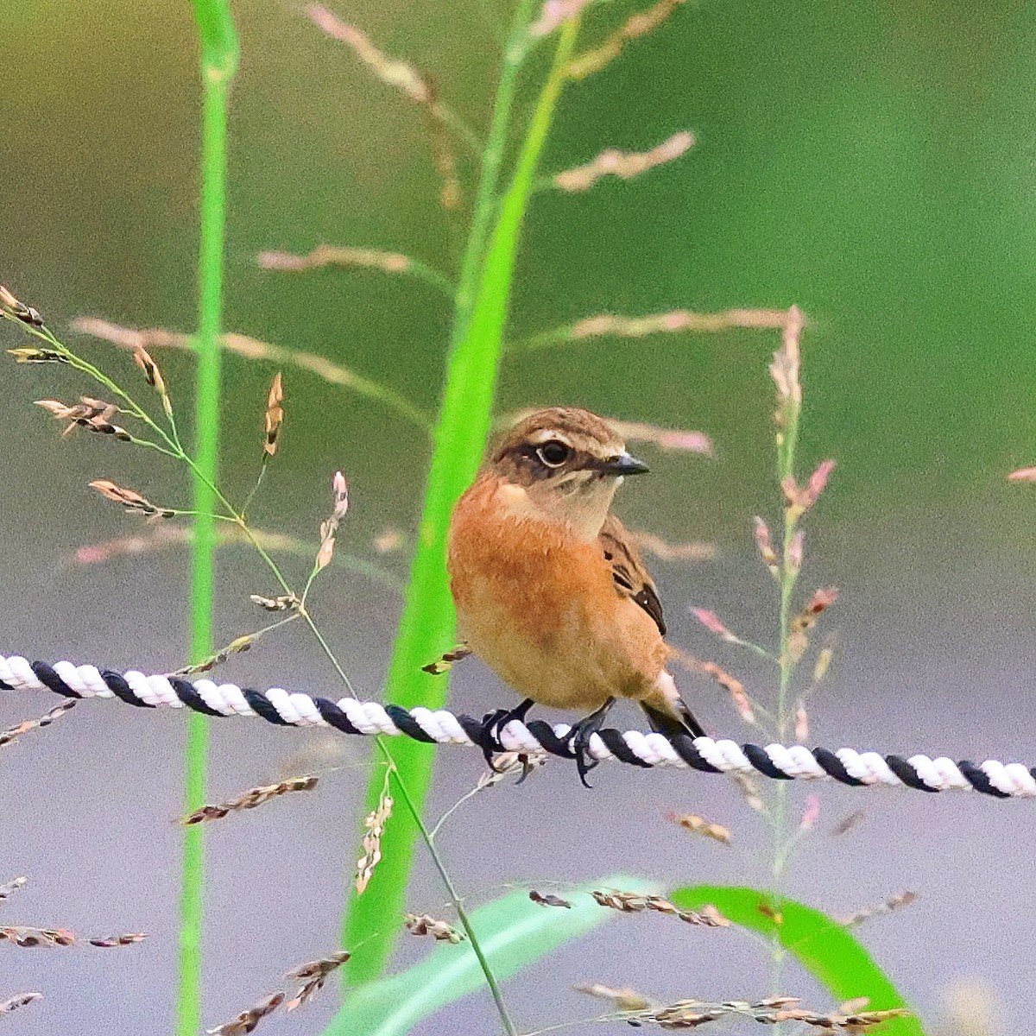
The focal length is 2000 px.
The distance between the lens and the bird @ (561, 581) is 53.7cm.
